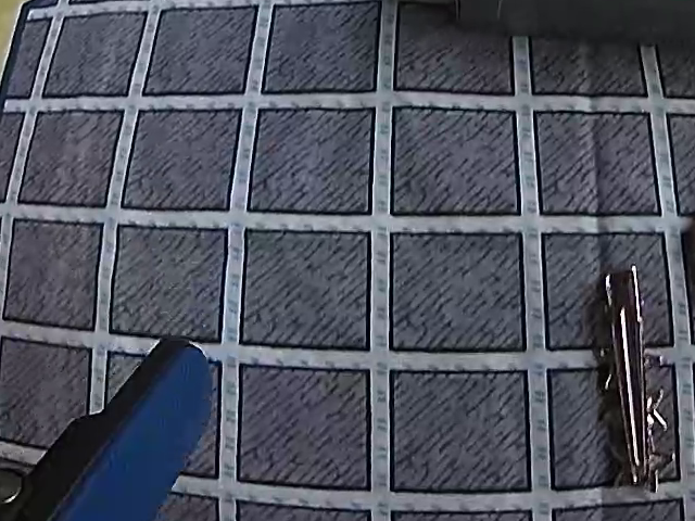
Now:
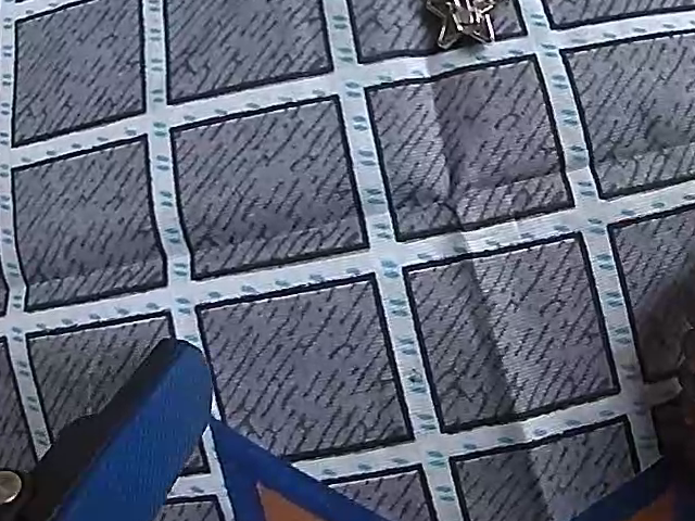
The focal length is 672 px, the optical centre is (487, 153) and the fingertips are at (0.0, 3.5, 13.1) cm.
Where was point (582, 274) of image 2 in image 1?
out of view
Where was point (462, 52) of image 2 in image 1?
[629, 490]
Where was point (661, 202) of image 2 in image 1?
out of view
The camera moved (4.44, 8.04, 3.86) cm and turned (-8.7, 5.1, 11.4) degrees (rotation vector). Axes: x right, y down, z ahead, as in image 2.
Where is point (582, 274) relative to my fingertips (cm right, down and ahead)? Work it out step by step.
Match in image 1: out of view, so can't triangulate
Depth ≈ 13.4 cm
Right of the camera = (x - centre x) * depth / focal length = (582 - 487) * 13.4 / 672 = 1.9 cm
Down from the camera = (y - centre y) * depth / focal length = (274 - 153) * 13.4 / 672 = 2.4 cm
Offset = (right, down, depth) - fingertips = (1.9, 2.4, 13.4) - (0.0, 3.5, 13.1) = (1.9, -1.1, 0.3) cm
Between the fingers? maybe
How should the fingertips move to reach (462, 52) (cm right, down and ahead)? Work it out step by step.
Match in image 1: (629, 490)
Lens distortion: too large to triangulate
Depth ≈ 14.3 cm
Right of the camera = (x - centre x) * depth / focal length = (462 - 487) * 14.3 / 672 = -0.5 cm
Down from the camera = (y - centre y) * depth / focal length = (52 - 153) * 14.3 / 672 = -2.1 cm
Offset = (right, down, depth) - fingertips = (-0.5, -2.1, 14.3) - (0.0, 3.5, 13.1) = (-0.5, -5.6, 1.2) cm
Between the fingers? no
